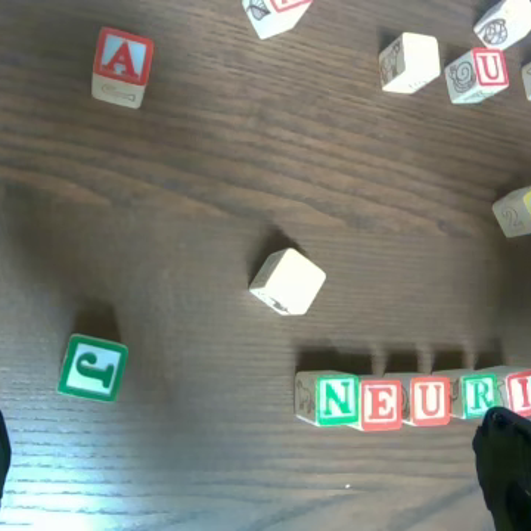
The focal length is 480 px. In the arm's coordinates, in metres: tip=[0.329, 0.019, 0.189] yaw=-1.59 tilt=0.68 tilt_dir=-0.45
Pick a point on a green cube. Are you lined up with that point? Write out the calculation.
Green cube: at (95, 360)
Going straight down, the gripper lands at: (125, 369)
Offset right in the image: about -0.019 m
Offset up in the image: about 0.007 m
Image right, in the arm's axes = (cos(yaw), sin(yaw)) = (cos(-1.59), sin(-1.59)) = (-0.019, -1.000)
Image up, in the arm's axes = (-sin(yaw), cos(yaw)) = (1.000, -0.019)
Move = offset right * image right + offset up * image up = -0.019 * (-0.019, -1.000) + 0.007 * (1.000, -0.019) = (0.007, 0.019) m
Goal = tip + move = (0.329, 0.019) + (0.007, 0.019) = (0.336, 0.038) m
Length of the move = sqrt(0.007^2 + 0.019^2) = 0.02025 m
Lined up (within 0.02 m)? 0.02025 >= 0.02, so no
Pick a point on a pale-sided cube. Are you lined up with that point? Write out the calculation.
Pale-sided cube: at (288, 280)
Going straight down, the gripper lands at: (125, 369)
Offset right in the image: about 0.089 m
Offset up in the image: about 0.054 m
Image right, in the arm's axes = (cos(yaw), sin(yaw)) = (cos(-1.59), sin(-1.59)) = (-0.019, -1.000)
Image up, in the arm's axes = (-sin(yaw), cos(yaw)) = (1.000, -0.019)
Move = offset right * image right + offset up * image up = 0.089 * (-0.019, -1.000) + 0.054 * (1.000, -0.019) = (0.052, -0.090) m
Goal = tip + move = (0.329, 0.019) + (0.052, -0.090) = (0.381, -0.071) m
Length of the move = sqrt(0.052^2 + (-0.090)^2) = 0.104 m
Lined up (within 0.02 m)? 0.104 >= 0.02, so no
